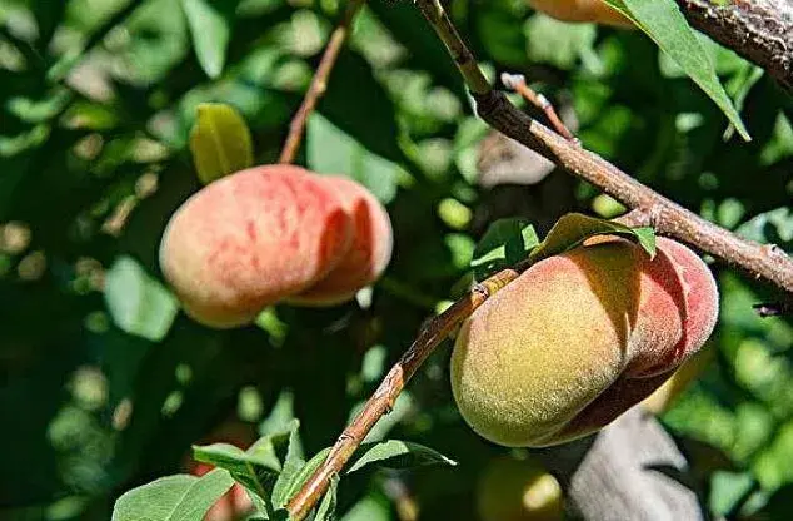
Q1. Report the longest visible dimension of the peach at (580, 341).
A. 3.9 cm
B. 1.3 cm
C. 2.3 cm
D. 6.8 cm
A1. D. 6.8 cm

Q2. distance from the peach at (580, 341) to the thin twig at (393, 390)?
A. 7.0 cm
B. 4.6 cm
A2. B. 4.6 cm

